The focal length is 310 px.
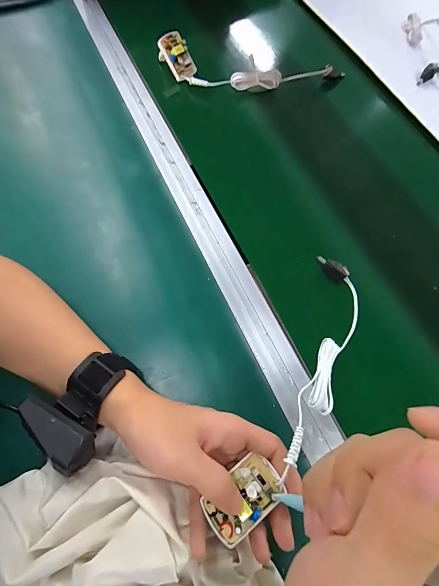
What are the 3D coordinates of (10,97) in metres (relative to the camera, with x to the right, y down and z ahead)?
(-0.342, -0.319, 0.499)

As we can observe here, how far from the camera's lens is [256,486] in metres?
0.235

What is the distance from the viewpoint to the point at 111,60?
53.5cm

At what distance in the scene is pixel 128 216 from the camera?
1.267 ft

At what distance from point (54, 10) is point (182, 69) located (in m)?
0.306

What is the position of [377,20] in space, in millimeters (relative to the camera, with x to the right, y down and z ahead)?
(401, -690, 774)

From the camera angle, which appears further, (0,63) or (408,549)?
(0,63)

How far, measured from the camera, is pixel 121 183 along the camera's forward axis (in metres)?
0.412

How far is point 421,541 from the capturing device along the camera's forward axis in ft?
0.274

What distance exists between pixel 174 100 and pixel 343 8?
0.524 metres

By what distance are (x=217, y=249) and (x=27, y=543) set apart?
0.311 meters

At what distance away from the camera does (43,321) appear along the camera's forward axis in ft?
0.880

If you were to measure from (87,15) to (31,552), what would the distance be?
829 mm

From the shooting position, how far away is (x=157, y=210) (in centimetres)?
38.2

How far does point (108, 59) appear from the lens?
53.4 centimetres

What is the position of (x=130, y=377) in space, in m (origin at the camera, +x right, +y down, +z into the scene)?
(-0.076, 0.072, 0.261)

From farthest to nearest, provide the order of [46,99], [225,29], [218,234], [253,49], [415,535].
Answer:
[253,49] > [225,29] > [46,99] > [218,234] > [415,535]

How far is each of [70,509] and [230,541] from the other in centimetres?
12.0

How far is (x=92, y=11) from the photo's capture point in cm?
58.2

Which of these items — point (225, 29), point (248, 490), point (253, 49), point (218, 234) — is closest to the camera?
point (248, 490)

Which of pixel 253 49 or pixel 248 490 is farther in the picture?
pixel 253 49

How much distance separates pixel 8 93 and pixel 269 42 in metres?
0.663
